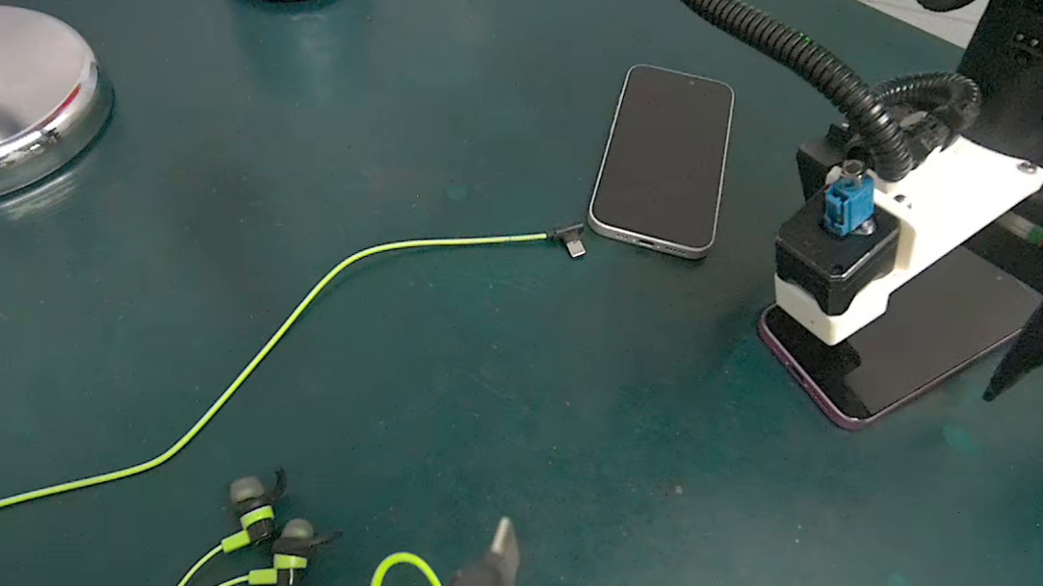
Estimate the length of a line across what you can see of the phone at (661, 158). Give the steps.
True span ≈ 7.2 cm
Edges: (607, 145), (724, 175)
Span in the image = √((724 − 607)² + (175 − 145)²) = 121 px
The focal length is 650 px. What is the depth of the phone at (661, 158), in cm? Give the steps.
Distance from the camera = focal length × true span ÷ span in the image = 650 × 7.2 ÷ 121 = 38.7 cm
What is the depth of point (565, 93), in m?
0.428
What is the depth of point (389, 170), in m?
0.377
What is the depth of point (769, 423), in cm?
30.4
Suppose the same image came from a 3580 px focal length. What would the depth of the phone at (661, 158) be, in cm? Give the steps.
Distance from the camera = focal length × true span ÷ span in the image = 3580 × 7.2 ÷ 121 = 213.0 cm
